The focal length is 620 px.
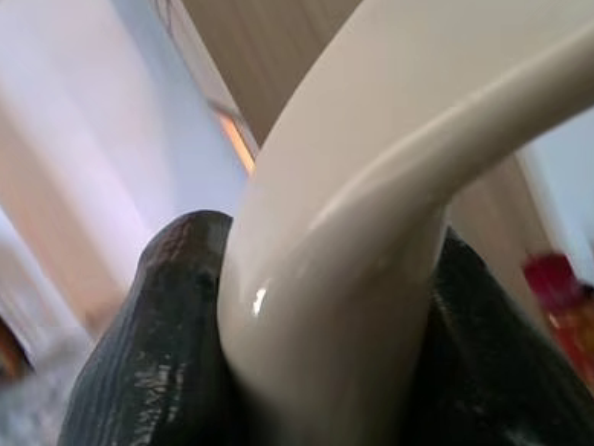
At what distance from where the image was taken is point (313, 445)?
6.7 centimetres

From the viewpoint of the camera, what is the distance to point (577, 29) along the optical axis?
69 mm

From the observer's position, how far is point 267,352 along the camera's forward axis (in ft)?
0.21

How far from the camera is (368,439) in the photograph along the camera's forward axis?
0.07 metres

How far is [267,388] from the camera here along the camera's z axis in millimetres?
66

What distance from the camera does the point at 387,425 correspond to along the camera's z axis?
0.07 meters

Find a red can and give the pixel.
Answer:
[577, 323]

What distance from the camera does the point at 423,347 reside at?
0.06 m

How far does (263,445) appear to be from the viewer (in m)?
0.07
